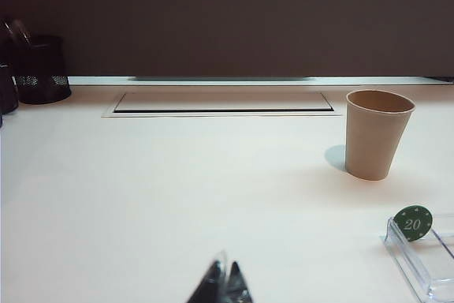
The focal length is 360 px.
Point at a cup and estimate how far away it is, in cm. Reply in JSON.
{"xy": [379, 114], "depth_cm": 37.9}
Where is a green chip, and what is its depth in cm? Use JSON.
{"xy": [414, 218], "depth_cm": 32.2}
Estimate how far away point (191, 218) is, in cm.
36.1
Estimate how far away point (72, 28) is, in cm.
63.5
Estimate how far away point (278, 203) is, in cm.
38.6
